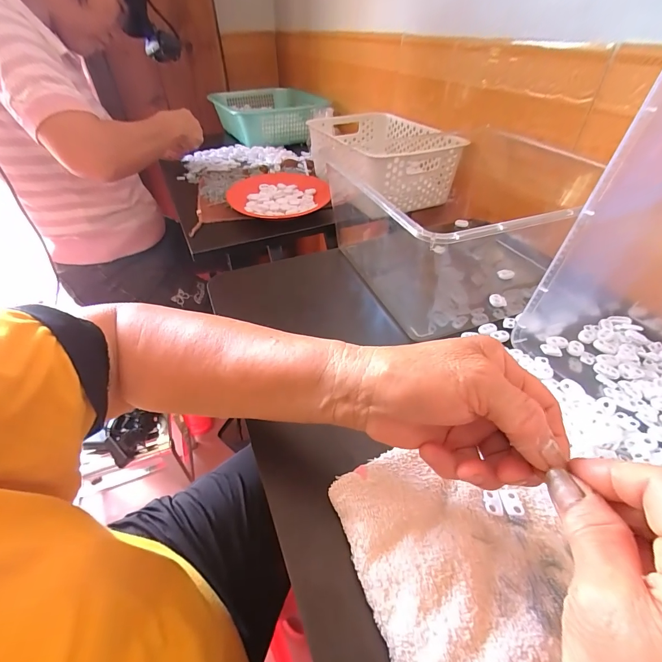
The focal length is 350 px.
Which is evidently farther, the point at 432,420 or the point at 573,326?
the point at 573,326

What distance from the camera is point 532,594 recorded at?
0.211m

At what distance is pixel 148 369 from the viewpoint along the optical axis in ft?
0.889

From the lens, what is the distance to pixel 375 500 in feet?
0.805

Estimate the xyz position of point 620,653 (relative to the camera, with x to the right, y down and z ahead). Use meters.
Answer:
(0.093, 0.103, 0.112)

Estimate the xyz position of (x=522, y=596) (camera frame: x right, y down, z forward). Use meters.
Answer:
(0.115, 0.160, 0.211)

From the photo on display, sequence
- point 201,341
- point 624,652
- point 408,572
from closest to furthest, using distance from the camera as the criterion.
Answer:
point 624,652
point 408,572
point 201,341

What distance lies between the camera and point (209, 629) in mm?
262

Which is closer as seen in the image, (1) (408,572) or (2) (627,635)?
(2) (627,635)

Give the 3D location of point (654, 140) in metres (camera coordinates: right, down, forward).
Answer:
(0.258, -0.151, 0.279)

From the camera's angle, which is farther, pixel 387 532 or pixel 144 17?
pixel 144 17

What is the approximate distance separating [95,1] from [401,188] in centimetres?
61.1

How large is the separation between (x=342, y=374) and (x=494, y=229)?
19.6cm

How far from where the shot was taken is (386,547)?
22.8 centimetres

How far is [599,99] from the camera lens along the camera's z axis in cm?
43.1

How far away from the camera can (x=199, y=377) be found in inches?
10.17

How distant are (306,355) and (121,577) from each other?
177mm

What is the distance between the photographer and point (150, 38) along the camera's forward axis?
683mm

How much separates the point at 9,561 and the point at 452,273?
504mm

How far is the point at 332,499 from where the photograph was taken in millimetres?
257

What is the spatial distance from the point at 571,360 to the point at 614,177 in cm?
17.8

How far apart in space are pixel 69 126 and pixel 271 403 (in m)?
0.571

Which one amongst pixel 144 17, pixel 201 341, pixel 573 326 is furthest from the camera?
pixel 144 17
